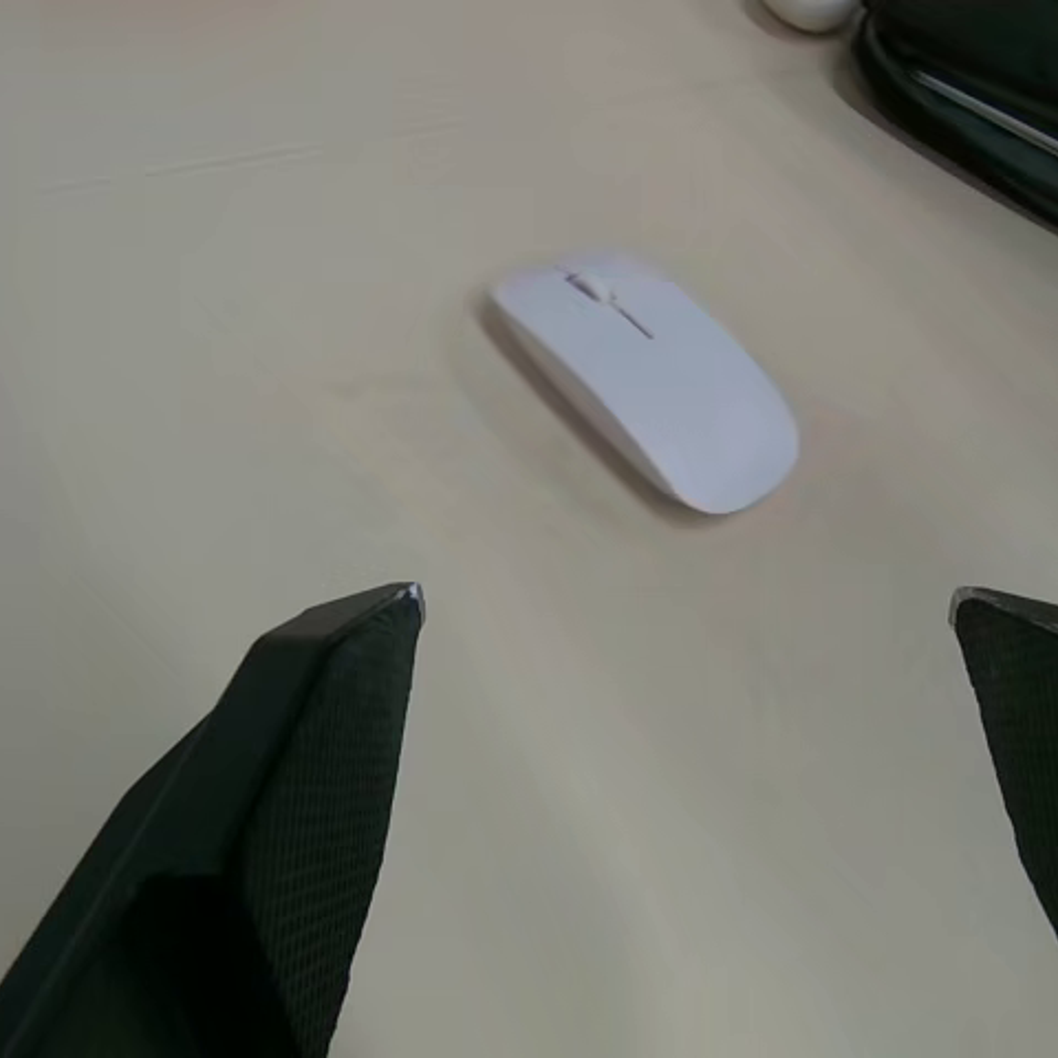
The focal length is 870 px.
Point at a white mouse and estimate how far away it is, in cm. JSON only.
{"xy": [651, 369], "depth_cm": 27.3}
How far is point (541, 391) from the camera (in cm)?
29.3
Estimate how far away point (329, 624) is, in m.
0.082
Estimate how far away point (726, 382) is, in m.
0.280
